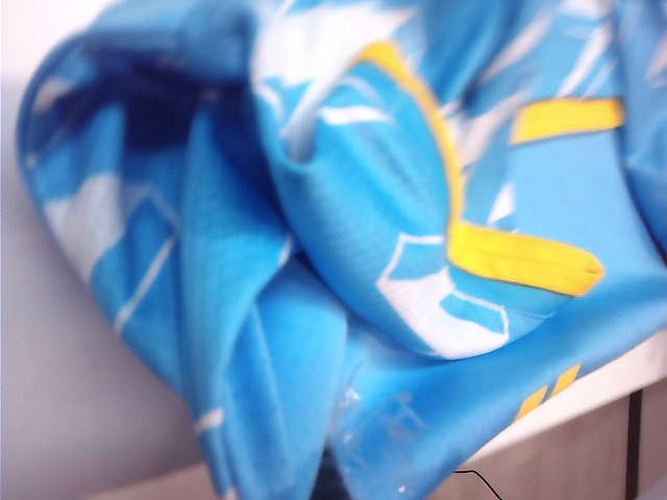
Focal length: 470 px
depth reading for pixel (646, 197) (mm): 271
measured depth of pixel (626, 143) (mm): 267
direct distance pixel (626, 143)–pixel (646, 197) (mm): 33
